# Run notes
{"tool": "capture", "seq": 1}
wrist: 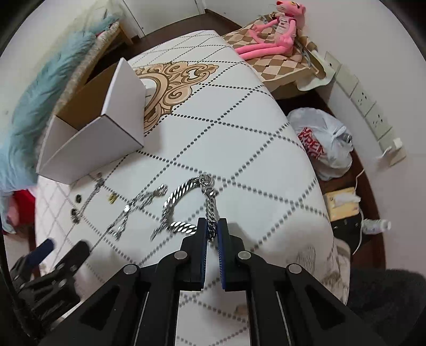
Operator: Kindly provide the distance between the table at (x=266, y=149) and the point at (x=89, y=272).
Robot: 10.3 inches
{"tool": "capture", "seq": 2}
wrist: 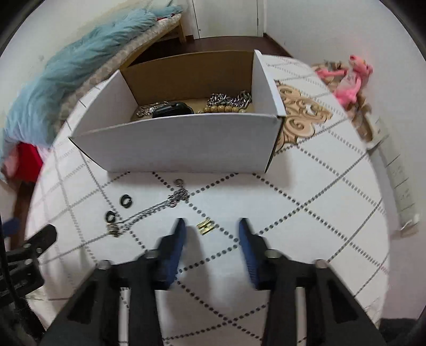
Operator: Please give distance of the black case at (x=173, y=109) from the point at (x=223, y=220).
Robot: 4.6 inches
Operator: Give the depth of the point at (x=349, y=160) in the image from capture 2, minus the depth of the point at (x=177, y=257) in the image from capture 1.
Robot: 2.5 inches
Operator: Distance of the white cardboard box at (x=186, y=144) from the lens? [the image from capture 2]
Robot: 4.4 inches
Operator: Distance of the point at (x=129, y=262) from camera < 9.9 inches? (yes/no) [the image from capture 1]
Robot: yes
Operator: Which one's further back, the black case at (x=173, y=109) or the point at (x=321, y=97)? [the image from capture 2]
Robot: the point at (x=321, y=97)
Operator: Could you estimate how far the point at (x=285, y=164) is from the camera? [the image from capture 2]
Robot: 5.8 inches
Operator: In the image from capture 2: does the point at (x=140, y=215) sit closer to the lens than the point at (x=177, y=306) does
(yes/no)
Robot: no
